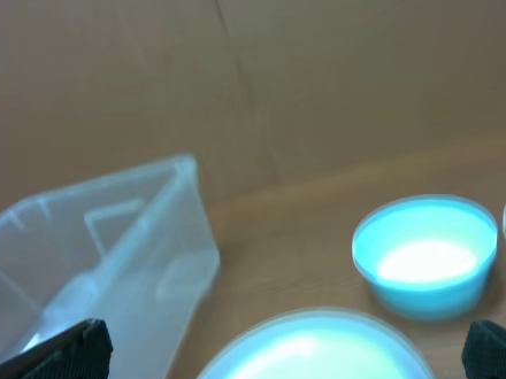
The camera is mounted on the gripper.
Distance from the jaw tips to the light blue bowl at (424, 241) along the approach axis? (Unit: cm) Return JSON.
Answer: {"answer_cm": 26.3}
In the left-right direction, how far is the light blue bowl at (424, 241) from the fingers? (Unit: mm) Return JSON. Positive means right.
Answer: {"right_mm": 146}
